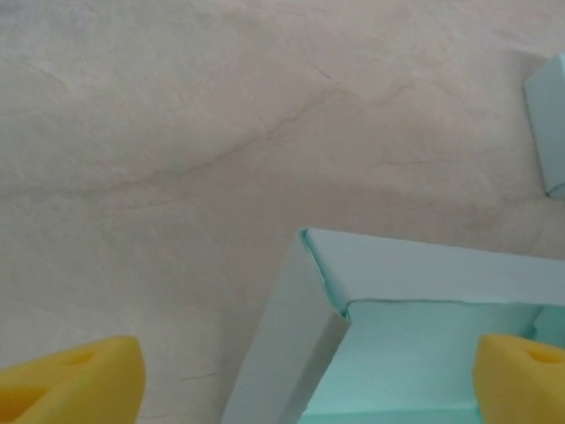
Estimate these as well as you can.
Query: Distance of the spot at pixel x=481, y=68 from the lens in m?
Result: Maybe 0.349 meters.
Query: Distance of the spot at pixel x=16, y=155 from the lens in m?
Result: Maybe 0.228 meters.
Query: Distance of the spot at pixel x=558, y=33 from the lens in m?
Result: Maybe 0.396 meters.
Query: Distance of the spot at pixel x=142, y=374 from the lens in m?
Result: Maybe 0.099 meters.
